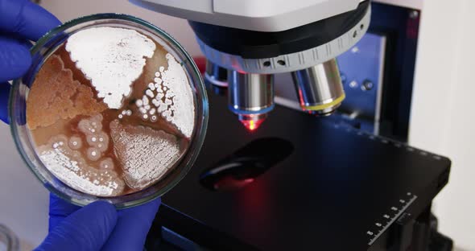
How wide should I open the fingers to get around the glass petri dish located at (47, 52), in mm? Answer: 94 mm
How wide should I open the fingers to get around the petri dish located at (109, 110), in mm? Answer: 96 mm
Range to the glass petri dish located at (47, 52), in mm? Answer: 413 mm
